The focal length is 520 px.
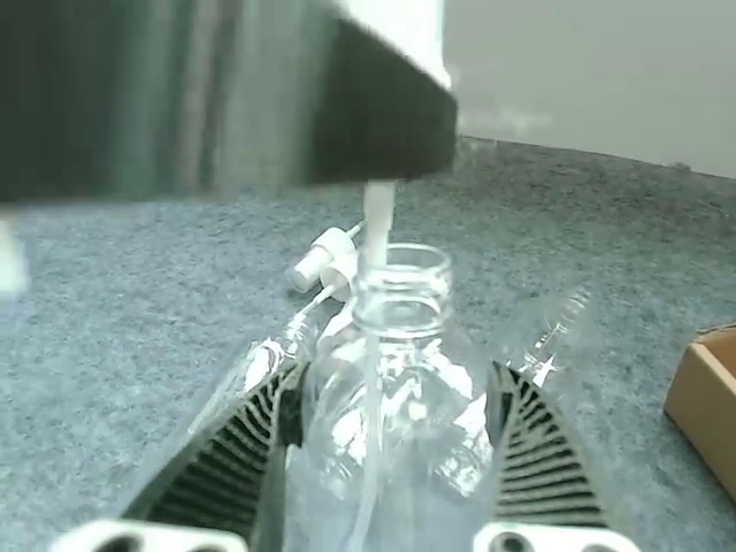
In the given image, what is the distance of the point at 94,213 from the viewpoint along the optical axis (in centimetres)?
37.6

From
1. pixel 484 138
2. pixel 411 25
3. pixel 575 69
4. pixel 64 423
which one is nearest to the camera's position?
pixel 411 25

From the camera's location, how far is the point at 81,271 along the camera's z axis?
32.3cm

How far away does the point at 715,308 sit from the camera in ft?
0.91

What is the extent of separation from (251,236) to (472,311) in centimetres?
15.7

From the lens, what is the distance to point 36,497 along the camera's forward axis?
0.21 m

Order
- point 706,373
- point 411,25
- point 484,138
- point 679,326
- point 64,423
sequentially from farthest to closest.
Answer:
point 484,138 → point 679,326 → point 64,423 → point 706,373 → point 411,25

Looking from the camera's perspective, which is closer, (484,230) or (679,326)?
(679,326)

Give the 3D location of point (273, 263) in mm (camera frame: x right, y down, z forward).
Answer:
(-67, -8, 322)

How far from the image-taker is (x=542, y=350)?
258 mm

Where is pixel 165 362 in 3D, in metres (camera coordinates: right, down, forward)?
(-0.109, 0.043, 0.262)

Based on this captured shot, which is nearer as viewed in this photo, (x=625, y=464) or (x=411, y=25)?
(x=411, y=25)

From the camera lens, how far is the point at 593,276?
30.1 centimetres

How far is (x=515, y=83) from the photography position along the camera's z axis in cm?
41.3

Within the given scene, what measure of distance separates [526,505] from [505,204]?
0.30 meters

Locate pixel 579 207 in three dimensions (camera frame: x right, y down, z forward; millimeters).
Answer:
(135, -47, 356)

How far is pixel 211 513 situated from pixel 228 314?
8.47 inches

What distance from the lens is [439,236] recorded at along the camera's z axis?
1.107 ft

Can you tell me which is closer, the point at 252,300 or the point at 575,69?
the point at 252,300

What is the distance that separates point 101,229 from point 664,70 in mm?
405

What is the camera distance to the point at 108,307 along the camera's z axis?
29.6 cm

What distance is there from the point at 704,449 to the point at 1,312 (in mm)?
359

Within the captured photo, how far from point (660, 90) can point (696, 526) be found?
0.987 feet
